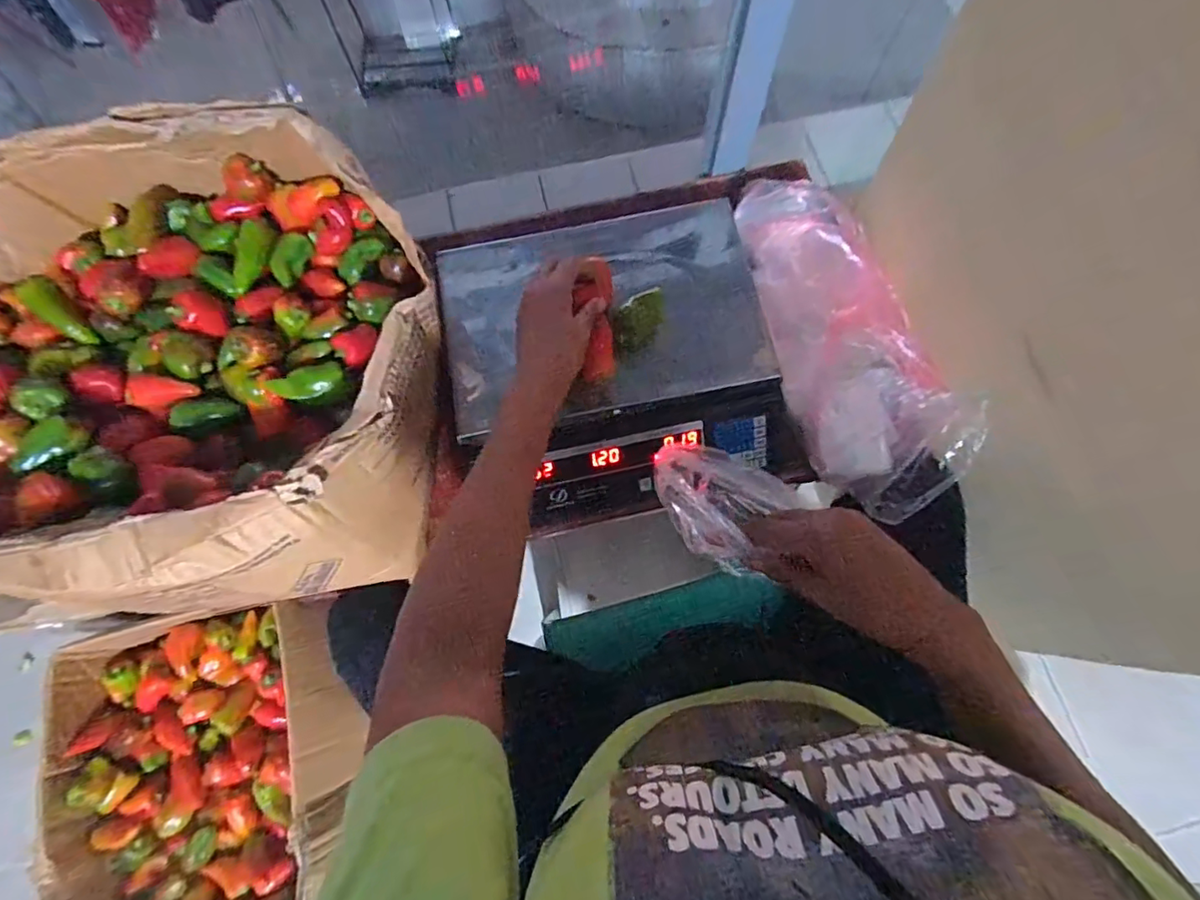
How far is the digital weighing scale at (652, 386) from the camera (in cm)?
57.8
